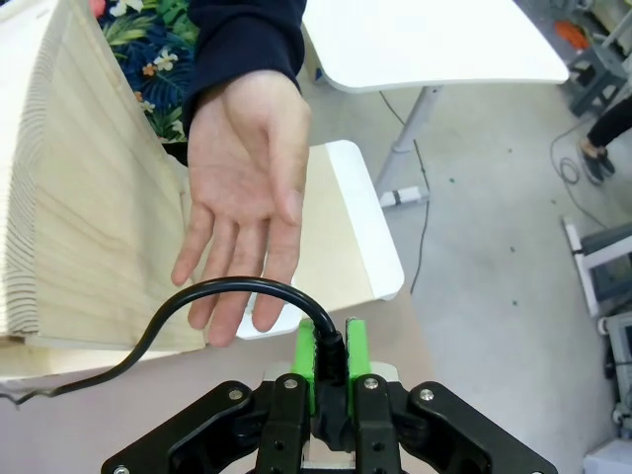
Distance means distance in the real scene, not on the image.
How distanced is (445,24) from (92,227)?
77.6cm

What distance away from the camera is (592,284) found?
1370 mm

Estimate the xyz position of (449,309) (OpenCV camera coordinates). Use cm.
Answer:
(52.5, 25.2, 133.1)

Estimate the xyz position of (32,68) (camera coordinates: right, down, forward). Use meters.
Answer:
(-0.126, -0.078, 0.107)

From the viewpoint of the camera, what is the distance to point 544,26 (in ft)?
6.959

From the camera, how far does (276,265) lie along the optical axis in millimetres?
208

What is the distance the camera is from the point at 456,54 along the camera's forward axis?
1.988 feet

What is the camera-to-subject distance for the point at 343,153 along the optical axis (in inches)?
17.08

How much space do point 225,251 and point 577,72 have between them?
2740mm

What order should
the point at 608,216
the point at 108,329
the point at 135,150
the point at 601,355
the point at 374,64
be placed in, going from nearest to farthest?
1. the point at 108,329
2. the point at 135,150
3. the point at 374,64
4. the point at 601,355
5. the point at 608,216

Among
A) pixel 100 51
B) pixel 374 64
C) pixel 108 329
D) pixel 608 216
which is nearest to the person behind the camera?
pixel 108 329

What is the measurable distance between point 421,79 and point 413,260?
0.911m

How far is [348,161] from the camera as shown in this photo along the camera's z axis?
0.431 metres

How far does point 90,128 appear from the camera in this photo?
0.556ft

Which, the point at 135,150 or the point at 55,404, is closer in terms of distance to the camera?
the point at 135,150

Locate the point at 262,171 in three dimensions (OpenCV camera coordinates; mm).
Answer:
(-35, -47, 224)

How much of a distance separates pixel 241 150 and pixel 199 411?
0.173 m

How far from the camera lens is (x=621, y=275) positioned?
1377mm

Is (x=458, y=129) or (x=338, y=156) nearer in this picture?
(x=338, y=156)

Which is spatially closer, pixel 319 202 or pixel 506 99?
pixel 319 202

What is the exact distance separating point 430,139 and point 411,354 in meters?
1.385

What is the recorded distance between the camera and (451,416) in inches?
3.39

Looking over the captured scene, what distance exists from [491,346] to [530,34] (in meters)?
1.136
